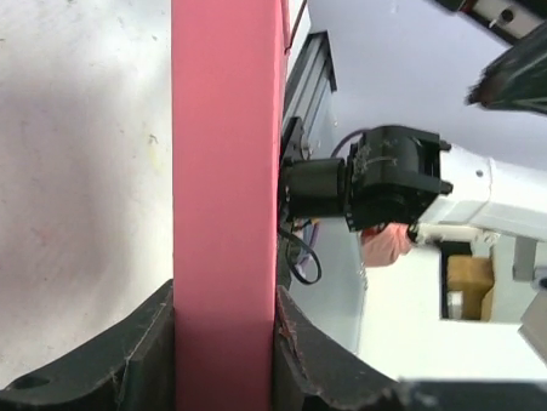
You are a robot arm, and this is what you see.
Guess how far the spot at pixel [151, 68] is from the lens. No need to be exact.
281 mm
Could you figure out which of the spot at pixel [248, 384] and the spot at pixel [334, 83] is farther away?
the spot at pixel [334, 83]
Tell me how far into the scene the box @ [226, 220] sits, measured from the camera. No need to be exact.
107 mm
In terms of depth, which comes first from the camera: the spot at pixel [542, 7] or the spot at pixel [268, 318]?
the spot at pixel [268, 318]
